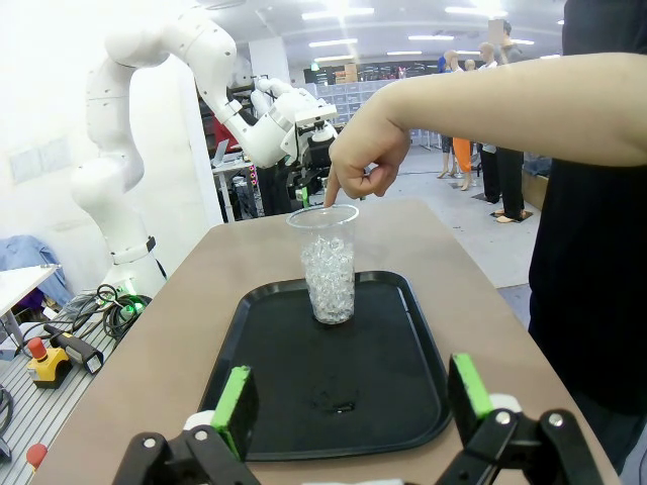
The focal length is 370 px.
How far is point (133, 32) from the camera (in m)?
0.588
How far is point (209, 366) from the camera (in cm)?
43.3
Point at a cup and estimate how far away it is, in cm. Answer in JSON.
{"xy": [331, 263], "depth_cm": 43.9}
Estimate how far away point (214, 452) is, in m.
0.091
